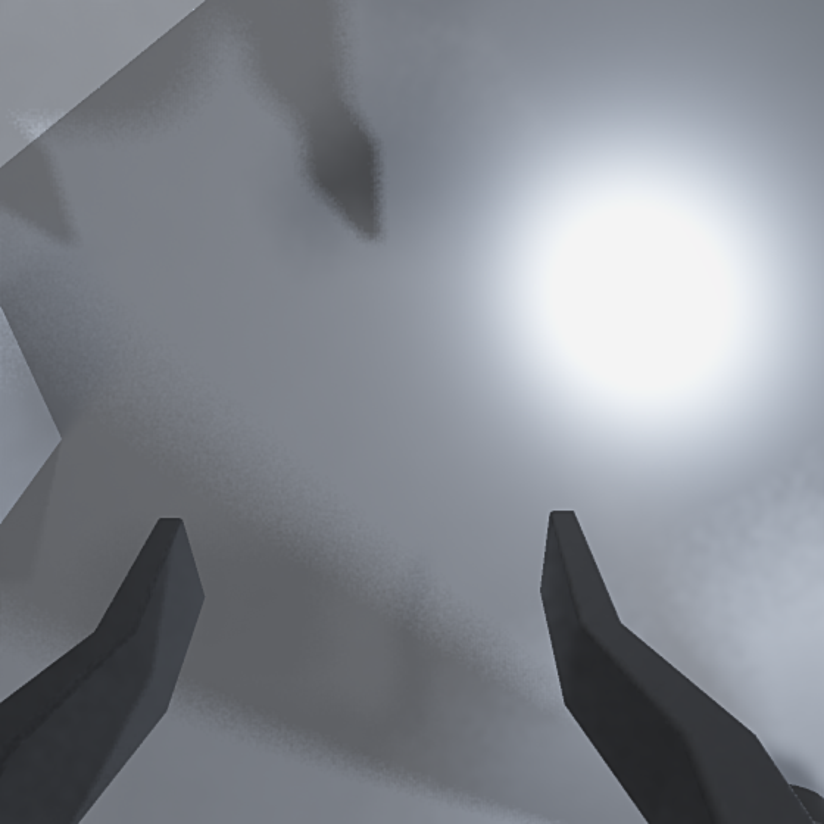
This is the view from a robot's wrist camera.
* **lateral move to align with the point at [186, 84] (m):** 0.04 left
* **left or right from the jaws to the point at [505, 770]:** right
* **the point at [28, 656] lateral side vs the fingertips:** left
